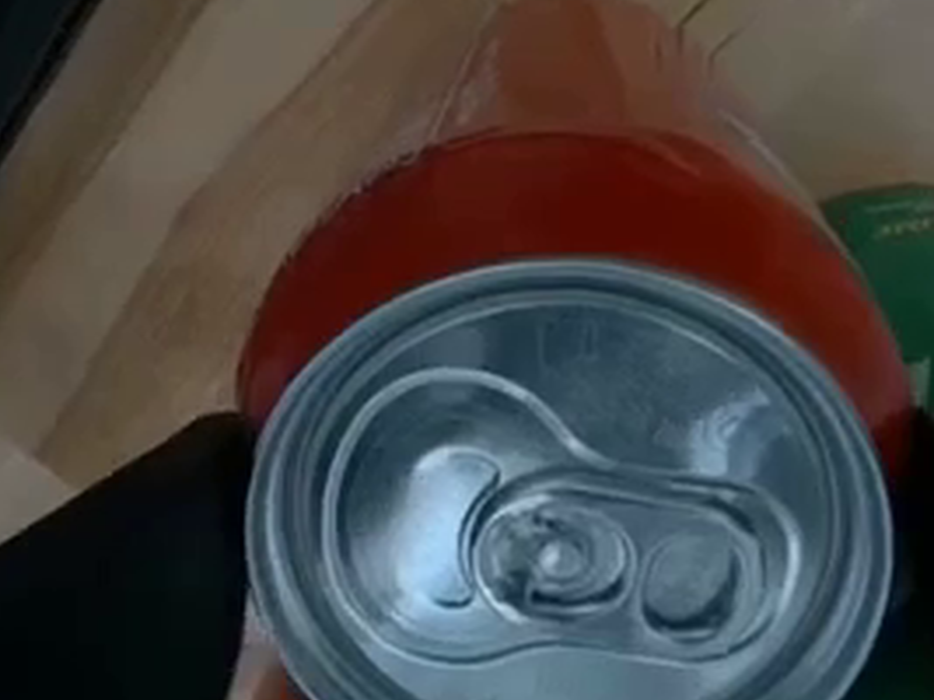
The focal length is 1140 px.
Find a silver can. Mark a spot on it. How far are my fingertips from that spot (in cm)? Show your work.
Where the fingertips would meet: at (560, 474), depth ≈ 11.0 cm
Silver can: at (568, 516), depth ≈ 9.0 cm
Ahead = object depth − fingertip depth = 9.0 − 11.0 = -2.0 cm
Right of the fingertips ≈ -0.1 cm
Down from the fingertips ≈ 0.0 cm
Distance = √(ahead² + right² + down²) = √((-2.0)² + (-0.1)² + 0.0²) = 2.0 cm
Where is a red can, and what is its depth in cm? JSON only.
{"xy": [592, 159], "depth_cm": 9.3}
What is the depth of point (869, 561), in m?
0.090
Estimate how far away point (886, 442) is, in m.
0.091
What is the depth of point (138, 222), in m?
0.217
